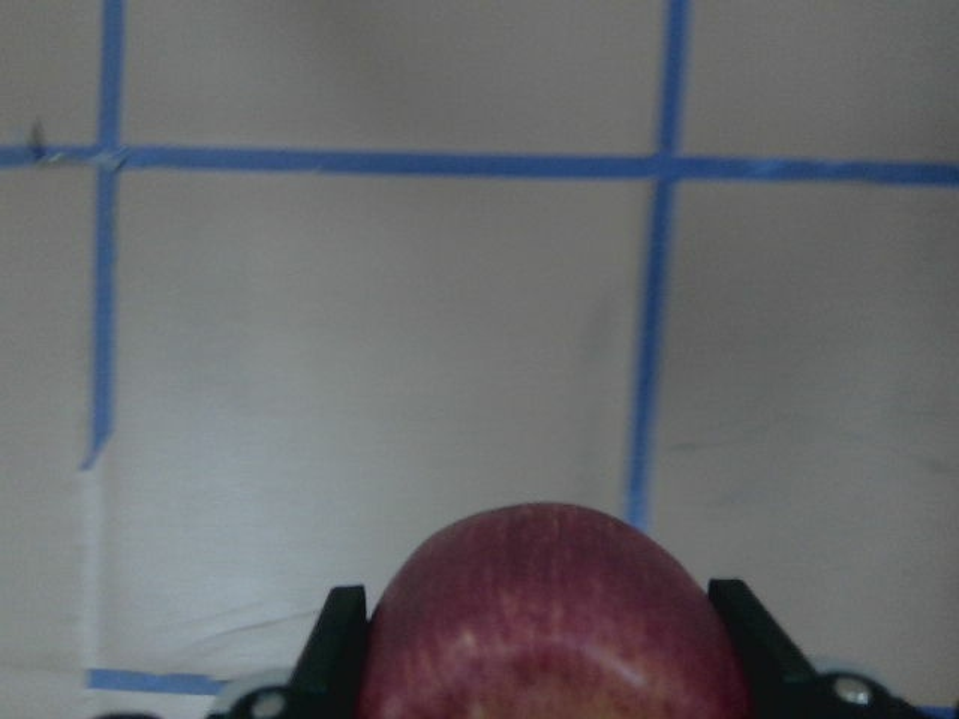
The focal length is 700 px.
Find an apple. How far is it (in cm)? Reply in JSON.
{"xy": [544, 610], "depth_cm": 13.0}
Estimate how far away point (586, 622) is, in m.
0.13
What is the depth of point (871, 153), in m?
0.29
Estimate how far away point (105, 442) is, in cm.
31.5
